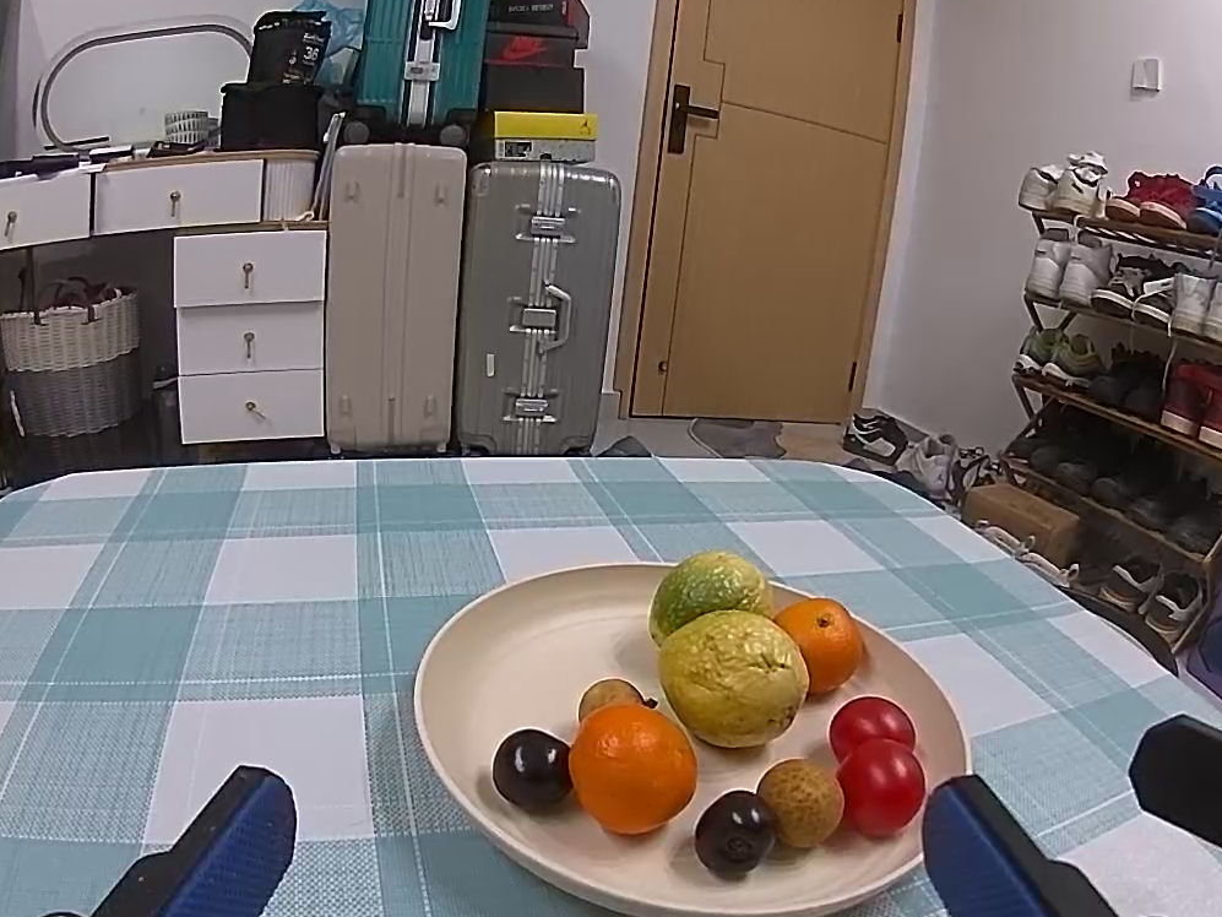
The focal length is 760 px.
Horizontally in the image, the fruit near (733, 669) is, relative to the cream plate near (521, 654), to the right.
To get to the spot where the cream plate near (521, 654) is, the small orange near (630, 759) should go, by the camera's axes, 41 mm to the left, 18 mm up and 92 mm forward.
